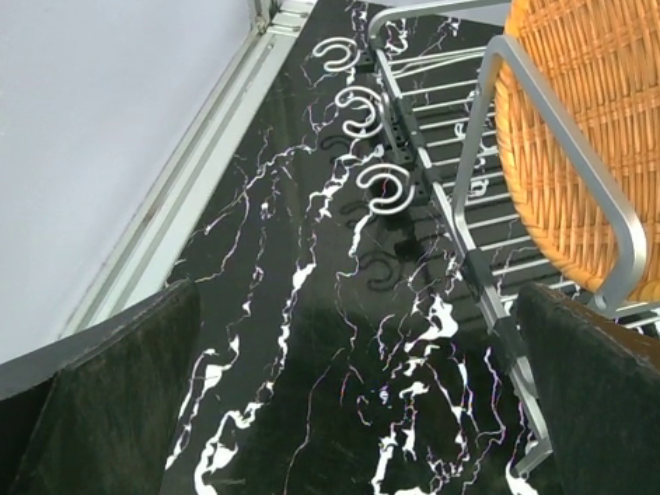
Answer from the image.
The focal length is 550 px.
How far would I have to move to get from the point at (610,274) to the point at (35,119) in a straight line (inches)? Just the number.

15.9

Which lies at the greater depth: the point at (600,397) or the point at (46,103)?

point at (46,103)

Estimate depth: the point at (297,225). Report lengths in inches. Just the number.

20.0

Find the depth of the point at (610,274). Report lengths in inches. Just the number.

8.7

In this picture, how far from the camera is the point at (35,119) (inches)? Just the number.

16.5

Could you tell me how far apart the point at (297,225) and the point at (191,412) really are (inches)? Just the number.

7.3

